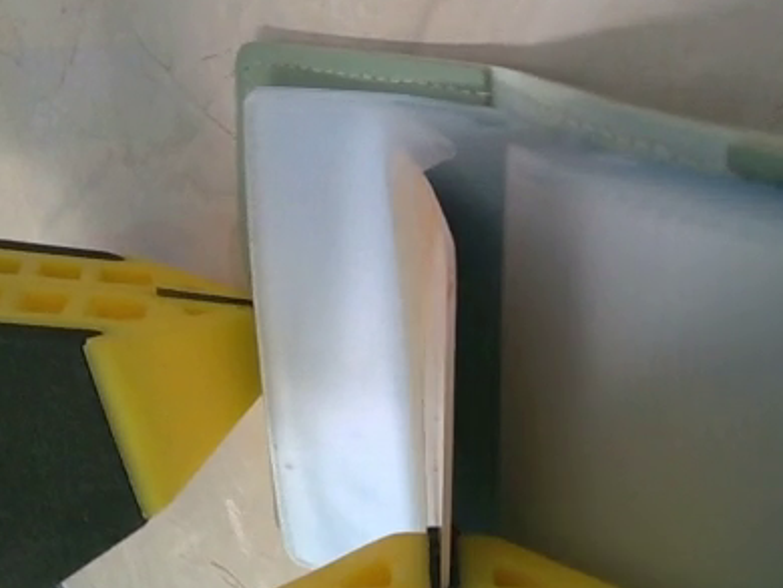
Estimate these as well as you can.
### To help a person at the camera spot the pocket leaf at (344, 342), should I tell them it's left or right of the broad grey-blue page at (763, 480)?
Left

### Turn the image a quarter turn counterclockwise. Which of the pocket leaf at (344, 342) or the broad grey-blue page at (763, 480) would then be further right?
The broad grey-blue page

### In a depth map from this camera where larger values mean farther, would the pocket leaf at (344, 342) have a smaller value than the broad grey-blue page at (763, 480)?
No

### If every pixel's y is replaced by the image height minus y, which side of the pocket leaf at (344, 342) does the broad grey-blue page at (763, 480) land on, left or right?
Right

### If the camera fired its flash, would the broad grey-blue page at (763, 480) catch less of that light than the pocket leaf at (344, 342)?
No

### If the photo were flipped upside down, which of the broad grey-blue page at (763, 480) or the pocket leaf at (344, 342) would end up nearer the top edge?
The broad grey-blue page

